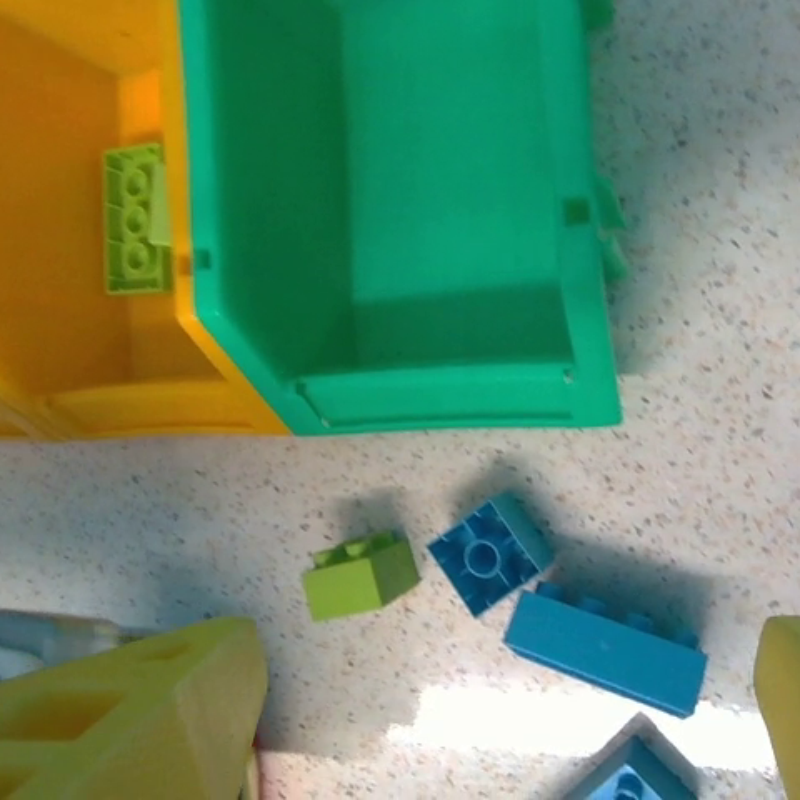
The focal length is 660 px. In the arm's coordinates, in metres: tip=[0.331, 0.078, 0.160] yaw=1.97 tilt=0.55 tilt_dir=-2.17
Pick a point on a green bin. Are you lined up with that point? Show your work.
Green bin: pixel (447, 402)
Where the gripper would land: (638, 500)
Error right in the picture: about -0.056 m
Error up in the picture: about 0.035 m
Picture right, in the arm's axes = (cos(yaw), sin(yaw)) = (cos(1.97), sin(1.97)) = (-0.389, 0.921)
Picture up, in the arm's axes = (-sin(yaw), cos(yaw)) = (-0.921, -0.389)
Move = error right * picture right + error up * picture up = -0.056 * (-0.389, 0.921) + 0.035 * (-0.921, -0.389) = (-0.010, -0.065) m
Target = tip + move = (0.331, 0.078) + (-0.010, -0.065) = (0.321, 0.013) m
Length of the move = sqrt((-0.010)^2 + (-0.065)^2) = 0.066 m
Lined up (within 0.02 m)? 0.066 >= 0.02, so no
